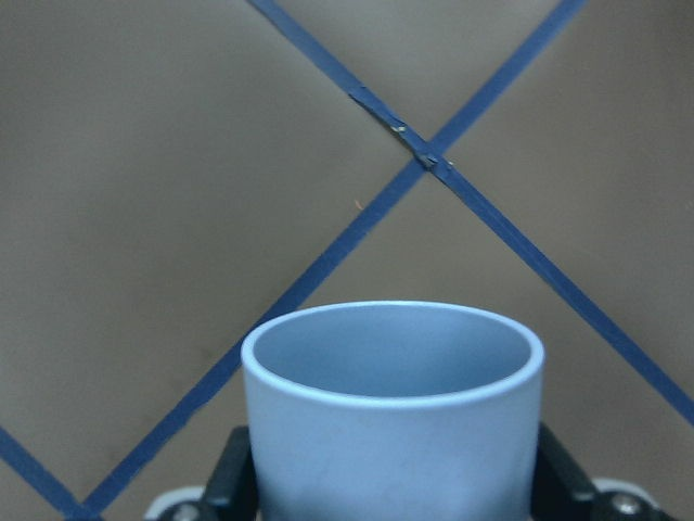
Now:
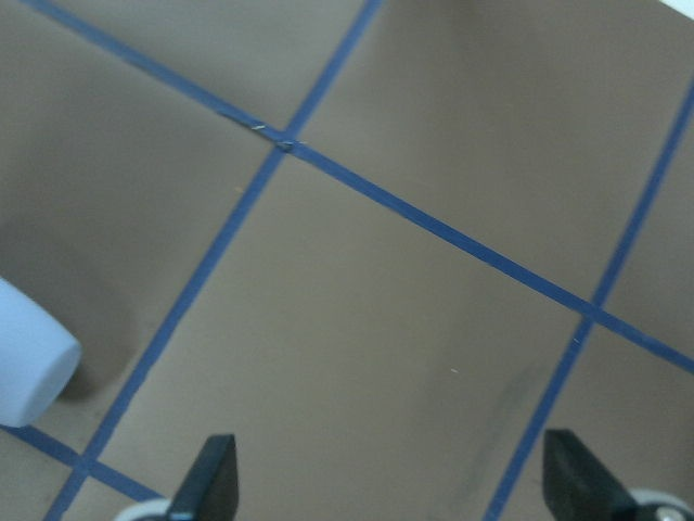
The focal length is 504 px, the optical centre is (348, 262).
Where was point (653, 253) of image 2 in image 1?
out of view
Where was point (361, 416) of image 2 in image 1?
out of view
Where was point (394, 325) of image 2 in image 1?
hidden
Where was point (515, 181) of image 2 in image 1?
out of view
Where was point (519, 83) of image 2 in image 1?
out of view
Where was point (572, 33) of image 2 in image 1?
out of view
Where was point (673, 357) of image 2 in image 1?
out of view
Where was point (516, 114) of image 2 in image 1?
out of view
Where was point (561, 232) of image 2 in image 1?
out of view
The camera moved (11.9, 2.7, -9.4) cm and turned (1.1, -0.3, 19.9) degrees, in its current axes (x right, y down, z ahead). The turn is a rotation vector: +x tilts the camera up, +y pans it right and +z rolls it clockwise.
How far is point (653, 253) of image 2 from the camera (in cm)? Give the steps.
Match in image 1: out of view, so can't triangulate
Estimated depth ≈ 36.7 cm
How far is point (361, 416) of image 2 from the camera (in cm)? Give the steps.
Match in image 1: out of view, so can't triangulate
Estimated depth ≈ 34.1 cm
